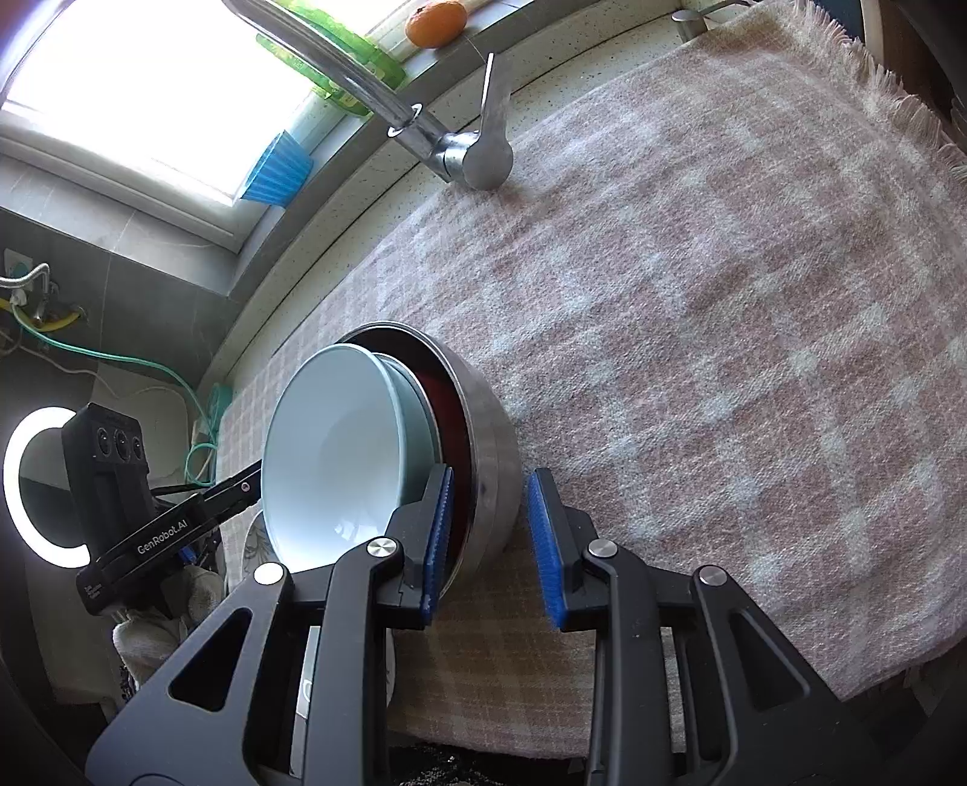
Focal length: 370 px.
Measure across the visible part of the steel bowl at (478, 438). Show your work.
Physical size ≈ 10.5 cm
Edge pixels: (400, 323), (498, 554)
Apparent size = √((498 − 400)² + (554 − 323)²) = 251 px
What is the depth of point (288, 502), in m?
0.16
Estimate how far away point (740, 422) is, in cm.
13.5
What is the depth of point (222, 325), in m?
0.56
